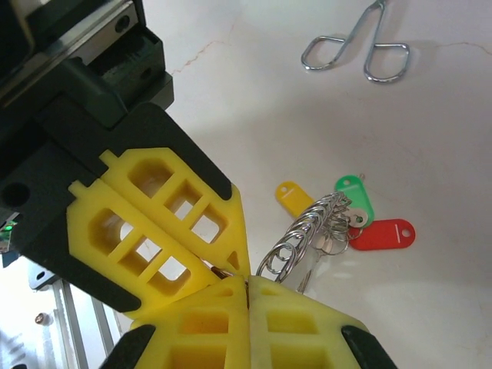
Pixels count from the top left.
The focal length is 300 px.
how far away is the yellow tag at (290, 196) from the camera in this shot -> It's roughly 0.266 m from the lens.
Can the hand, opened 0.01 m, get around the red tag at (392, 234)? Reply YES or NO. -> NO.
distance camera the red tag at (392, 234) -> Close to 0.228 m.
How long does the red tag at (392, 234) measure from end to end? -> Best guess, 0.039 m.
